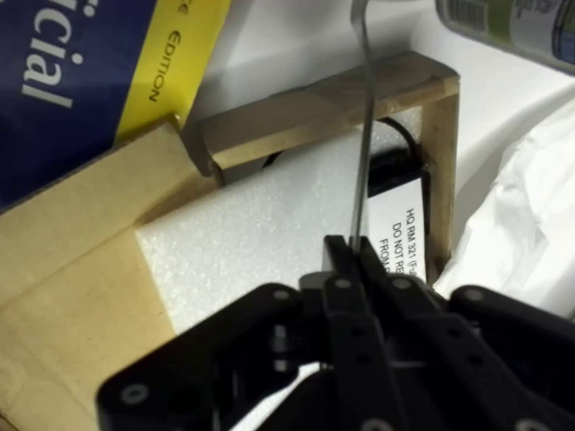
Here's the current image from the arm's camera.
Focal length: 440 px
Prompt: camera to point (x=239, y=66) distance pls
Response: Its depth is about 211mm.

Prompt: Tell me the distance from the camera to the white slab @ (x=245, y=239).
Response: Maybe 192mm.

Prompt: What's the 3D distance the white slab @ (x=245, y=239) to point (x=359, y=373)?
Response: Roughly 115mm in a straight line.

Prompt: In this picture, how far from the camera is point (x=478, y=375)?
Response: Approximately 85mm.

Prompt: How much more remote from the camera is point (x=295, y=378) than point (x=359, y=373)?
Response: Close to 40mm.

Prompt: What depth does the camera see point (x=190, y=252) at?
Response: 179mm or so.

